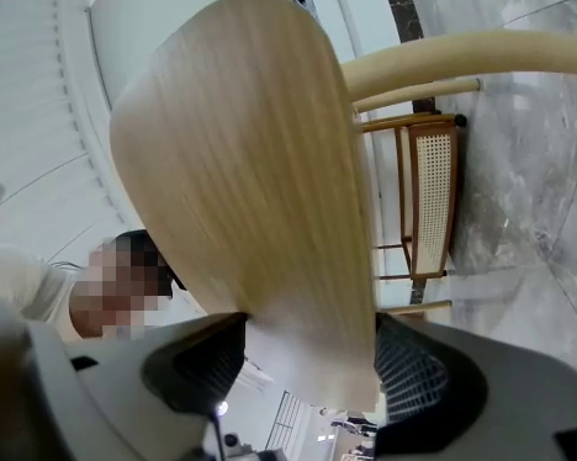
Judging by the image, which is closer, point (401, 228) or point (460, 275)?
point (460, 275)

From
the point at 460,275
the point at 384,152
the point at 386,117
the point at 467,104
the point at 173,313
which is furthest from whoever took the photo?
the point at 173,313

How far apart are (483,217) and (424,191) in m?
0.211

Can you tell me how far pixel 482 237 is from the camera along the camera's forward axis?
389 millimetres

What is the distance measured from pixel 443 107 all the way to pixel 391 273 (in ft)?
3.419

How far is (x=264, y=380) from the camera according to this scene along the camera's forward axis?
253.90 inches

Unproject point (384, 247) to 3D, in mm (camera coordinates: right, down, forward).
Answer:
(605, 109, 1091)

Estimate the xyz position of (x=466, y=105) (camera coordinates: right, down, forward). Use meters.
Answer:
(0.517, -0.377, 0.342)

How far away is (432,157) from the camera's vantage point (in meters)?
0.467

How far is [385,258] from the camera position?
44.45 inches

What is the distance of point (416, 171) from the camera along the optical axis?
0.511 meters

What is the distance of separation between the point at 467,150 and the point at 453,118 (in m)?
0.116

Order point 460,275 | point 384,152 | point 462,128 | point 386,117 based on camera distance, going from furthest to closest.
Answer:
point 384,152 > point 386,117 > point 460,275 > point 462,128

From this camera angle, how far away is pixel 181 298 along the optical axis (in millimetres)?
2589

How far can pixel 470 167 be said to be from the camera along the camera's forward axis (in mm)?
414

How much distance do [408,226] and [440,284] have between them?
0.378 m

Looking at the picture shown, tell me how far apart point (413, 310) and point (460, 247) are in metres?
0.341

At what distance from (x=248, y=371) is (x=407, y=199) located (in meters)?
7.854

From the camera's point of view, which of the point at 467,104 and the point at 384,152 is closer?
the point at 467,104

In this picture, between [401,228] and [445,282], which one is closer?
[445,282]

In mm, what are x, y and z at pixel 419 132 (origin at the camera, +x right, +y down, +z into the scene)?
(393, -301, 445)

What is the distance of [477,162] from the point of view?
364mm

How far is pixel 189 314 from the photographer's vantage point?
2647 mm
